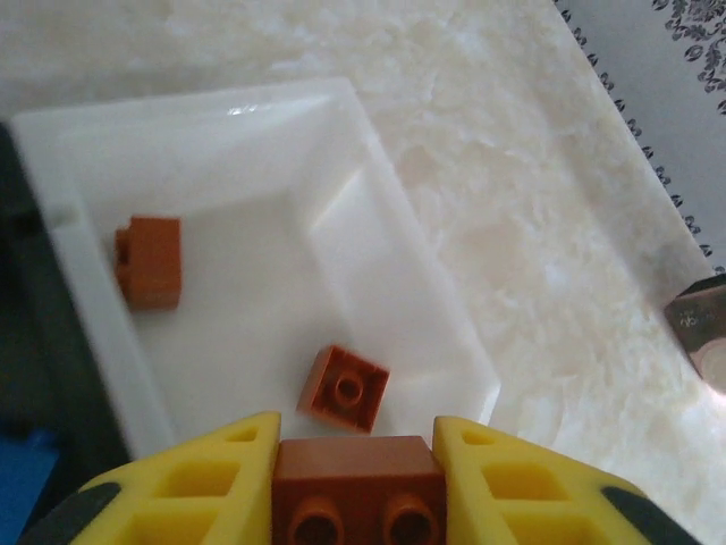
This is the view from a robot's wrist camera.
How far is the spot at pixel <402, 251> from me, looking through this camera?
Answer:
7.0 in.
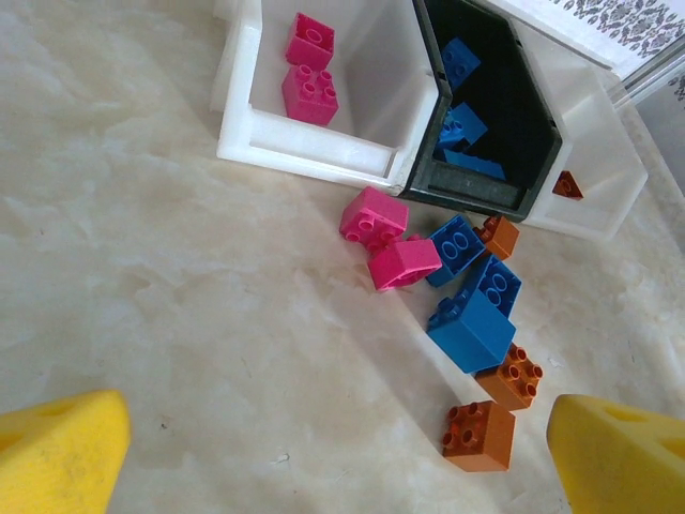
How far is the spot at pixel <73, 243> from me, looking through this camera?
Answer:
7.7 in.
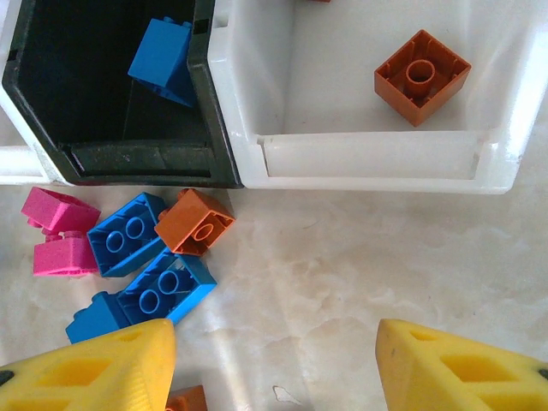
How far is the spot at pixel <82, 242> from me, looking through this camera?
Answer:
8.1 in.
